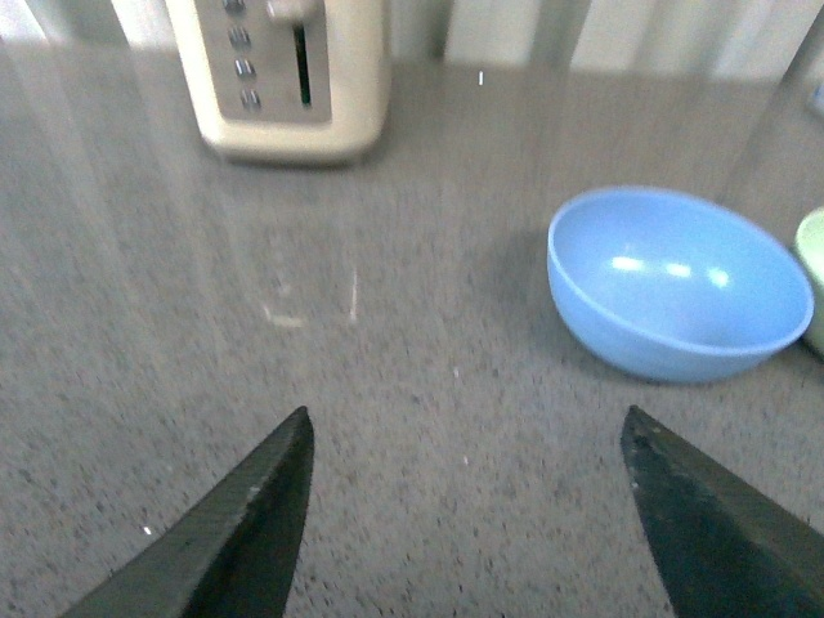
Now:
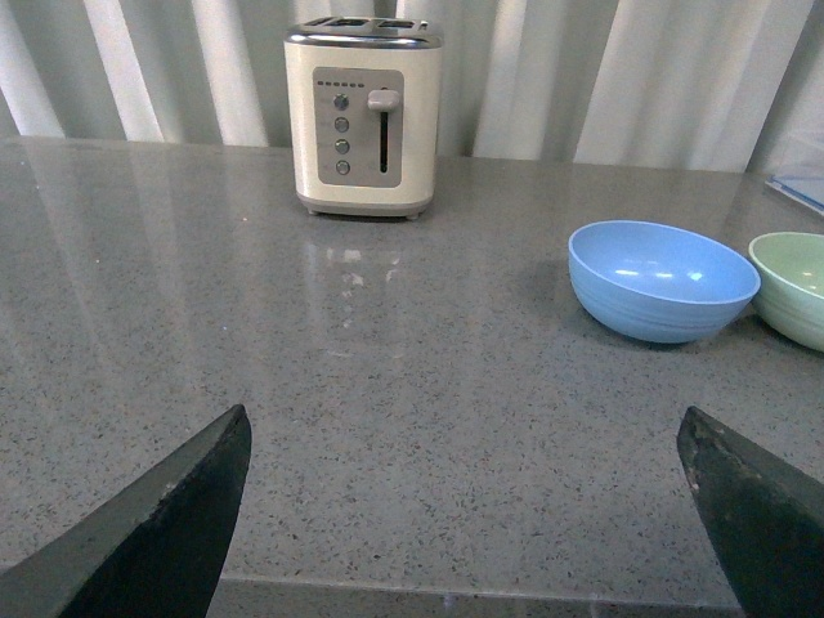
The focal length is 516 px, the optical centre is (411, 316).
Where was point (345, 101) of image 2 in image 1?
[241, 7]
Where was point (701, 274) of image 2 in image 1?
[724, 268]
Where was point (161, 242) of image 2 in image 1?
[16, 209]
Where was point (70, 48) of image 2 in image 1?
out of view
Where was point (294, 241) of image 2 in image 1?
[194, 204]
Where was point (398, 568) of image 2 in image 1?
out of view
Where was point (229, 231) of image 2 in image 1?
[112, 188]
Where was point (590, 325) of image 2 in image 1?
[571, 341]
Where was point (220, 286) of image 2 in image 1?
[82, 285]
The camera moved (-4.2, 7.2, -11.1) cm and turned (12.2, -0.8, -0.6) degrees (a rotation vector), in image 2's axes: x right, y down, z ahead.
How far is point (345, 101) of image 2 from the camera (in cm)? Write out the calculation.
Match in image 1: (241, 7)
Lens distortion: small
With the camera's turn undone = (241, 7) rotated by (-12.2, 0.8, 0.6) degrees = (267, 141)
Parallax in x = 267 - 345 = -78 px
Pixels from centre = 267 - 411 = -144 px
Depth = (focal length * move right - pixels from centre * move ahead) / parallax = (516 * (-4.2) - (-144) * (-11.1)) / (-78) = (-2167.2 - 1598.4) / (-78) = -3765.6 / (-78) = 48.3 cm
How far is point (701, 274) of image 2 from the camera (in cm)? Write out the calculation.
Match in image 1: (724, 268)
Lens distortion: small
With the camera's turn undone = (724, 268) rotated by (-12.2, 0.8, 0.6) degrees = (735, 382)
Parallax in y = 382 - 274 = 108 px
Pixels from centre = 382 - 316 = 66 px
Depth = (focal length * move down - pixels from centre * move ahead) / parallax = (516 * 7.2 - 66 * (-11.1)) / 108 = (3715.2 - (-732.6)) / 108 = 4447.8 / 108 = 41.2 cm
